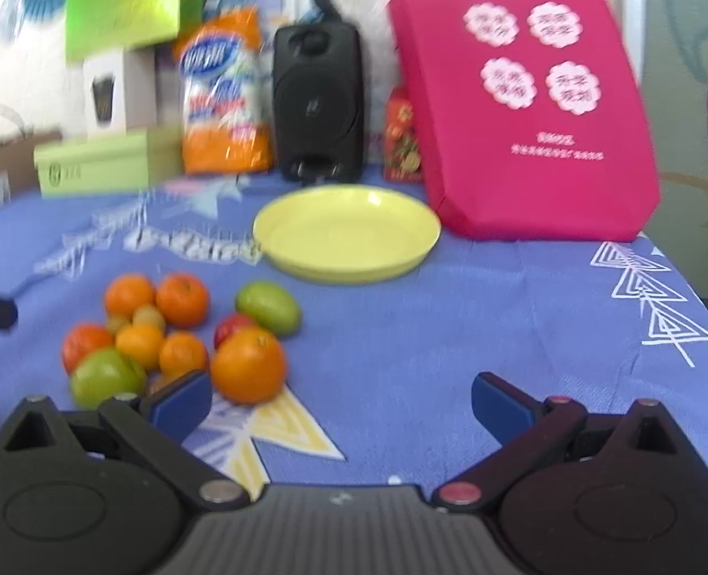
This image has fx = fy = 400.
i need the depth for the large orange at <249, 366>
Use mm. Roughly is fine. Tell me briefly. -> Its depth is about 202 millimeters.
i need the depth for the surface at <38, 463>
Use mm. Roughly is fine. Tell me briefly. -> Its depth is about 50 millimeters.
i need the depth for the surface at <330, 245>
Use mm. Roughly is fine. Tell me briefly. -> Its depth is about 396 millimeters.
